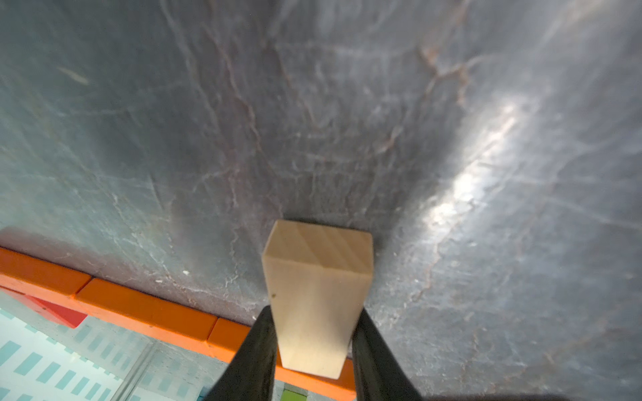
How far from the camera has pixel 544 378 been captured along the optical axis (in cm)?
9.8

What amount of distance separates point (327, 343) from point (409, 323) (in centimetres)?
3.6

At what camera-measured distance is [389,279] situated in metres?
0.081

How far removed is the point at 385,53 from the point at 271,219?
55mm

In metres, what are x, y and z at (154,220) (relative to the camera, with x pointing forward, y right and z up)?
(0.093, -0.067, -0.010)

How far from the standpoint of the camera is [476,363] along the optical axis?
104 millimetres

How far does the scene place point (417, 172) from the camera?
0.054m

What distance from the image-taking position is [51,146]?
80 millimetres

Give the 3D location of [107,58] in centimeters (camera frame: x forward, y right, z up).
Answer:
(5.4, -5.1, 3.1)

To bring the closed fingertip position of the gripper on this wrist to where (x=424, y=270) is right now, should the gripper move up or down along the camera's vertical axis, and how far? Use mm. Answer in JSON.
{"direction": "up", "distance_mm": 28}

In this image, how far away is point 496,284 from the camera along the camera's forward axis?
0.071 meters

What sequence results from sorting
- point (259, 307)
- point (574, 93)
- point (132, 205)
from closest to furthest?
point (574, 93)
point (132, 205)
point (259, 307)

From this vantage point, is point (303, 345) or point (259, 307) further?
point (259, 307)

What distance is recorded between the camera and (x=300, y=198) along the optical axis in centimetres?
6.7

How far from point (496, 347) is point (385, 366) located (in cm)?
6.4

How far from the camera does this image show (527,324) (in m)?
0.079

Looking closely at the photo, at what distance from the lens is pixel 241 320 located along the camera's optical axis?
0.459 feet

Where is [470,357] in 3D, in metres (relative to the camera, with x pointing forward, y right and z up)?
(0.102, 0.071, -0.069)

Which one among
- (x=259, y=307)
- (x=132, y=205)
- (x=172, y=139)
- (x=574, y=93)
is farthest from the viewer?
(x=259, y=307)

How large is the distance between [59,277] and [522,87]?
24.5 cm

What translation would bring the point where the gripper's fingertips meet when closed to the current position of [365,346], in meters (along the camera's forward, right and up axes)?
(-0.023, 0.016, 0.005)

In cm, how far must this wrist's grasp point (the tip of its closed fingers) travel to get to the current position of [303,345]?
1.1

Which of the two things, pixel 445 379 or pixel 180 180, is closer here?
pixel 180 180

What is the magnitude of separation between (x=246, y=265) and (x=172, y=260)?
44mm

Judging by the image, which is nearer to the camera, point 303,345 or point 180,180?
point 180,180

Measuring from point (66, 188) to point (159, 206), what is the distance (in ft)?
0.153

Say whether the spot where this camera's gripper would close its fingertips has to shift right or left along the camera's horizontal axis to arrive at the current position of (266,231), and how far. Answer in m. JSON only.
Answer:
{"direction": "left", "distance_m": 0.018}
